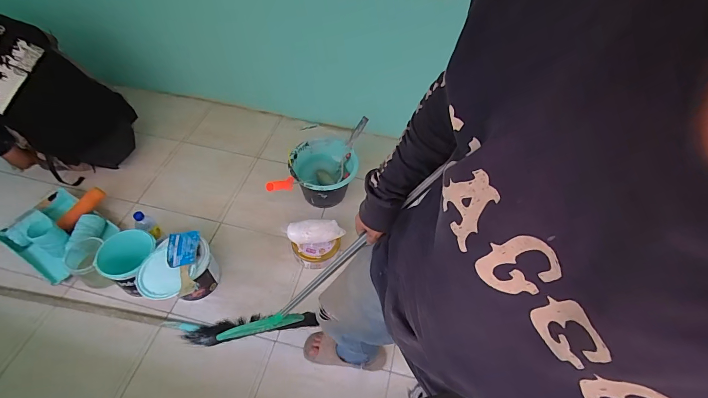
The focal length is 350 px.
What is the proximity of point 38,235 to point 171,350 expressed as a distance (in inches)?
25.81

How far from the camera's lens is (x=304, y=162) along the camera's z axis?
1498mm

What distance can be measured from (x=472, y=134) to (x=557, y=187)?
0.246 feet

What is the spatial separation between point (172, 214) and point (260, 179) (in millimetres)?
395

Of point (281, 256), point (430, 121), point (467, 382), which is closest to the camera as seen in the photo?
point (467, 382)

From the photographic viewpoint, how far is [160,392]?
1106mm

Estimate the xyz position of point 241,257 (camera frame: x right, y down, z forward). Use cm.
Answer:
(-44.1, 22.8, 137.6)

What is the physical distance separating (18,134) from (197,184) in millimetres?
672

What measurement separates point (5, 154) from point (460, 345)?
1.899m

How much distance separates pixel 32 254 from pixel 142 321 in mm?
532

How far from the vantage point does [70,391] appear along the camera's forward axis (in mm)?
1104

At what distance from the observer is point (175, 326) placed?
120.9 cm

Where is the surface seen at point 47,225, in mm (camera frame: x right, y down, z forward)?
(-1136, 100, 1304)

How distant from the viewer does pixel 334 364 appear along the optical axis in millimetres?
1133

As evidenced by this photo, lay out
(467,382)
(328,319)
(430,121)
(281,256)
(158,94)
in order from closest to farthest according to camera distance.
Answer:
(467,382) → (430,121) → (328,319) → (281,256) → (158,94)

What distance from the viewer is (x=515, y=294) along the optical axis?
0.849ft

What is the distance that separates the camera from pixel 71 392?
3.612 feet

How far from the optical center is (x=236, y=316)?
1.264 m

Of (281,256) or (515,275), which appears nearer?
(515,275)

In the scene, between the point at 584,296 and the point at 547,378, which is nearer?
the point at 584,296

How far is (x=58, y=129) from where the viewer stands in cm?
143.6

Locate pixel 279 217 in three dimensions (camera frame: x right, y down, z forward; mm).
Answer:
(-314, 79, 1485)

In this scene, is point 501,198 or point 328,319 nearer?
point 501,198
